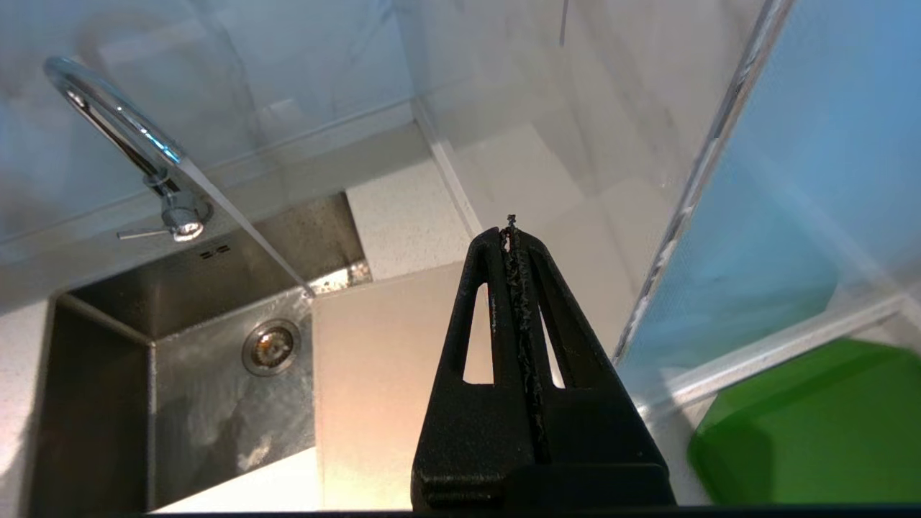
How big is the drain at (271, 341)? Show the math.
Actual size ≈ 11.1 cm
Edge pixels: (271, 321), (271, 375)
Apparent size = 375 - 321 = 54 px
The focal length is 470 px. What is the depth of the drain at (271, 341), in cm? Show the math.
Depth = focal length * actual size / apparent size = 470 * 11.1 / 54 = 96.6 cm
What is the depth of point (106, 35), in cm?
64.3
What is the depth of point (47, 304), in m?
0.798
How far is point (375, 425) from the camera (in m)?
0.582
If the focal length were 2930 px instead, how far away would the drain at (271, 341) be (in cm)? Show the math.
Depth = focal length * actual size / apparent size = 2930 * 11.1 / 54 = 602.3 cm
